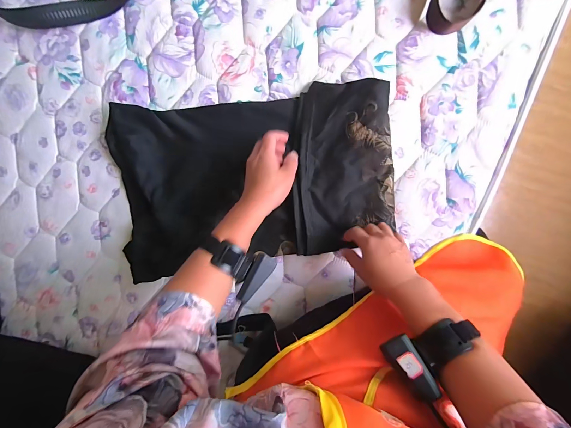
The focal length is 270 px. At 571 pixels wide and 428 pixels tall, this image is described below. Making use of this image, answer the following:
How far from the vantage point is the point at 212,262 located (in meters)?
0.328

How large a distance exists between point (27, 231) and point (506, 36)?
0.916 metres

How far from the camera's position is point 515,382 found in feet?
0.859

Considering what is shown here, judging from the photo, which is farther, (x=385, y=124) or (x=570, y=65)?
(x=570, y=65)

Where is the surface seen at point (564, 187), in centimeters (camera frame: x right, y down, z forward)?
(94.1, -9.1, 91.1)

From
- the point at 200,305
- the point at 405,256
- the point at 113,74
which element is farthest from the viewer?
the point at 113,74

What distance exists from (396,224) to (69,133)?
24.34 inches

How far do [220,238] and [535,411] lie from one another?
34.9 centimetres

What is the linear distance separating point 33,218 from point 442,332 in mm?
709

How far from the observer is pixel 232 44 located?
474mm

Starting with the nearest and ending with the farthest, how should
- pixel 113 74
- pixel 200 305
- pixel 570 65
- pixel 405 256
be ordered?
pixel 200 305, pixel 405 256, pixel 113 74, pixel 570 65

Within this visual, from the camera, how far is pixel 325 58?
0.462 meters

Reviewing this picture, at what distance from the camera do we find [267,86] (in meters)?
0.476

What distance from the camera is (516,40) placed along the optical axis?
1.430ft

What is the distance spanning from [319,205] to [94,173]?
42.1 centimetres

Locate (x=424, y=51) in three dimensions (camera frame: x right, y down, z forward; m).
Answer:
(0.228, -0.267, 0.445)

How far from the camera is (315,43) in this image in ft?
1.506

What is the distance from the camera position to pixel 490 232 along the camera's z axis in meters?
0.921

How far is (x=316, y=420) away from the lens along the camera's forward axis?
206 mm

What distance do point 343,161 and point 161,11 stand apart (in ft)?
1.374

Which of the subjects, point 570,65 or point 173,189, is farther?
point 570,65

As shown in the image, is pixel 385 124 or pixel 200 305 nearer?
pixel 200 305

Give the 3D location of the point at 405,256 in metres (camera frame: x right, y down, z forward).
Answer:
(0.174, 0.062, 0.392)
